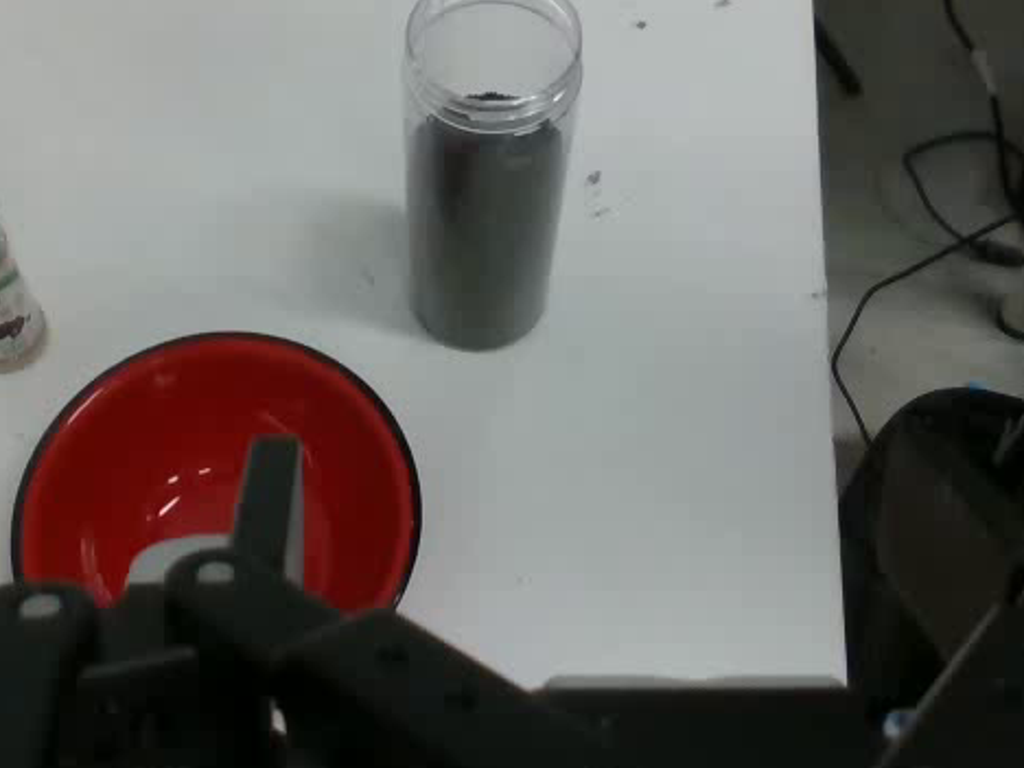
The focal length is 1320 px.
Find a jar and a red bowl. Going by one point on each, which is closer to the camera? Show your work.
Jar: pixel (493, 42), depth ≈ 46.9 cm
Red bowl: pixel (134, 469), depth ≈ 54.6 cm
Depths: 46.9 < 54.6
Closer: jar
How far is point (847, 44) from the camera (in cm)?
134.1
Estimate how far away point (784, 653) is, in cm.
52.8
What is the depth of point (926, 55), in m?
1.328
